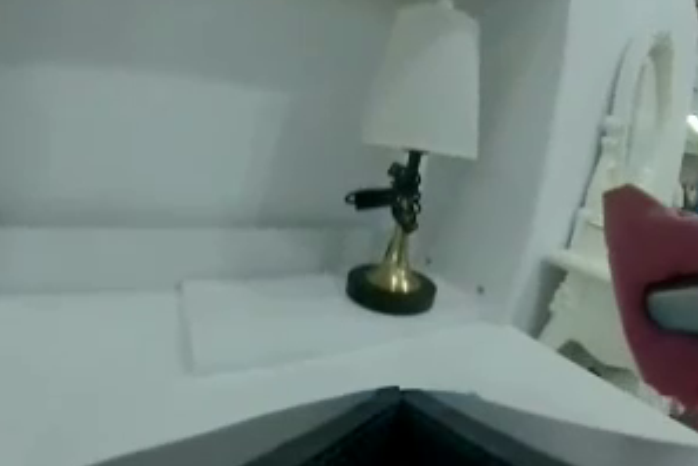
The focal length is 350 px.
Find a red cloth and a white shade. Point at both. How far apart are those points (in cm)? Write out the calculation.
Red cloth: at (659, 245), depth ≈ 15.8 cm
White shade: at (424, 104), depth ≈ 39.3 cm
Offset across the image ≈ 17.4 cm
Depth offset = 39.3 - 15.8 = 23.5 cm
Total distance = √(offset across the image² + depth offset²) = √(17.4² + 23.5²) = 29.2 cm
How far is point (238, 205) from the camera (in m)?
0.499
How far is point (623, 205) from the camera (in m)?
0.173
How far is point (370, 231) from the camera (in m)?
0.593
